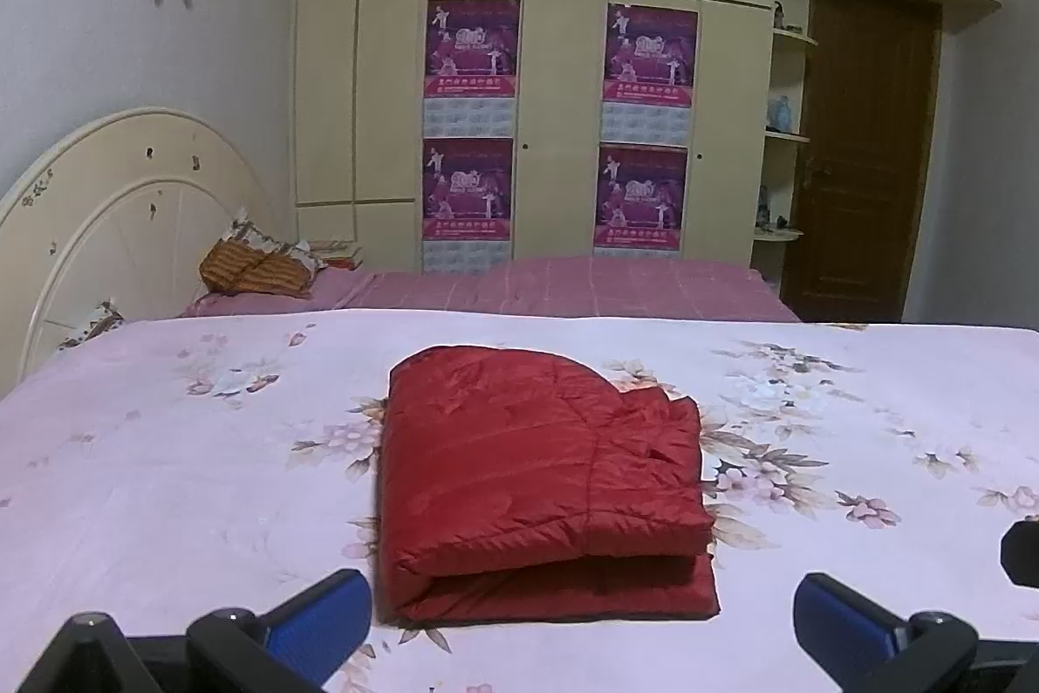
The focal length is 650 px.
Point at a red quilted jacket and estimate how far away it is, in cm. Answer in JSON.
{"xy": [536, 493], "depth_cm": 37.7}
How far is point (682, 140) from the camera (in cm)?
260.8
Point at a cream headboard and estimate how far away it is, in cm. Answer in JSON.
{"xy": [119, 214], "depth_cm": 121.2}
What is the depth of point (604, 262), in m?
2.34
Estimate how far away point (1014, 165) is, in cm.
249.5
